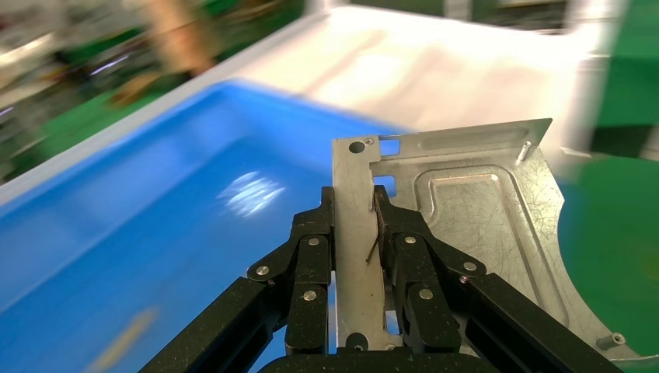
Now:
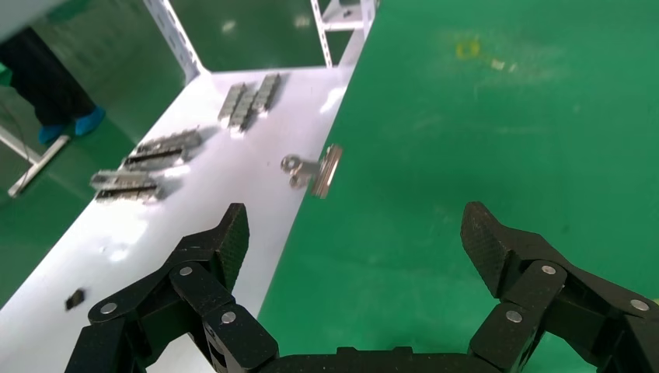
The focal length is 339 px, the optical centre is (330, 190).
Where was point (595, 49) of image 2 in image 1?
out of view
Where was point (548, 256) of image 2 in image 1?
on the gripper
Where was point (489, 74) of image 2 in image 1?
out of view
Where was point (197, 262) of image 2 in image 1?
on the gripper
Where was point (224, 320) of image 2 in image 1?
on the gripper
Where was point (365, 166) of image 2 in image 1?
out of view
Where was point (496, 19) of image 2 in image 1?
out of view
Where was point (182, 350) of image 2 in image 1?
out of view
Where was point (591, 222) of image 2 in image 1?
out of view
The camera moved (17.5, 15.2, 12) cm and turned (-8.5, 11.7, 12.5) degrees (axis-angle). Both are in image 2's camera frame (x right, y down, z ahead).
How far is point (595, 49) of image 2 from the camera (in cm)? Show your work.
Same point in image 1: out of view, so can't triangulate
Depth by eye ~ 42.6 cm
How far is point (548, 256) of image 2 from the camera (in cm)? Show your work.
Same point in image 1: it moves with the camera, so can't triangulate
Depth by eye ~ 11.2 cm
